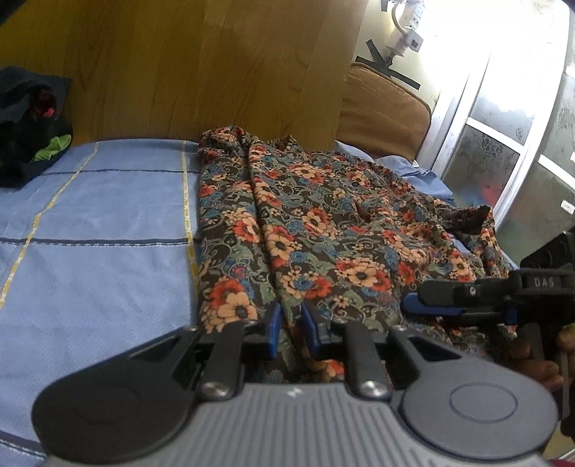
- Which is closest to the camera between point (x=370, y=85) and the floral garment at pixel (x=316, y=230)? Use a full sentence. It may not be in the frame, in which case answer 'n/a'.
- Of point (x=370, y=85) and the floral garment at pixel (x=316, y=230), the lower depth value goes to the floral garment at pixel (x=316, y=230).
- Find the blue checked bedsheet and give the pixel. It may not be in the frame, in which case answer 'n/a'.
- (x=100, y=223)
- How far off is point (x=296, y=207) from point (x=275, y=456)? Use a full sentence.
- The distance of point (x=275, y=456) from point (x=296, y=207) is about 0.235 m.
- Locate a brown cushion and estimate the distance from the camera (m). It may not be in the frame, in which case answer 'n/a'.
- (x=384, y=111), 0.551 m
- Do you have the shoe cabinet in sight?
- No
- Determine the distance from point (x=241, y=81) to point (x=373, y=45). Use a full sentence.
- Taking depth into account, point (x=241, y=81) and point (x=373, y=45) are 0.306 m apart.
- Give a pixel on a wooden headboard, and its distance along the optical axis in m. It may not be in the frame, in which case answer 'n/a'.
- (x=201, y=64), 0.348 m
